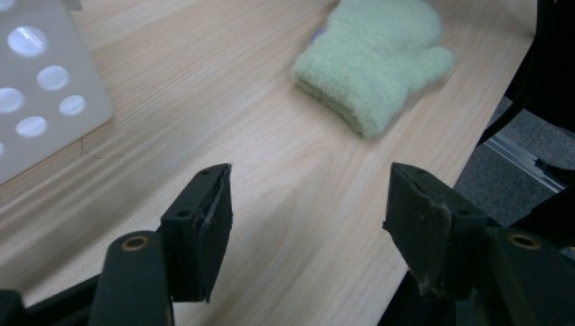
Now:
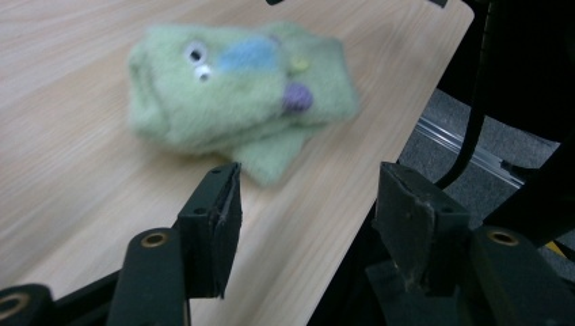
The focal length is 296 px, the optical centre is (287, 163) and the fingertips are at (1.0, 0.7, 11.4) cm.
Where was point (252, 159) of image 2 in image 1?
[368, 107]
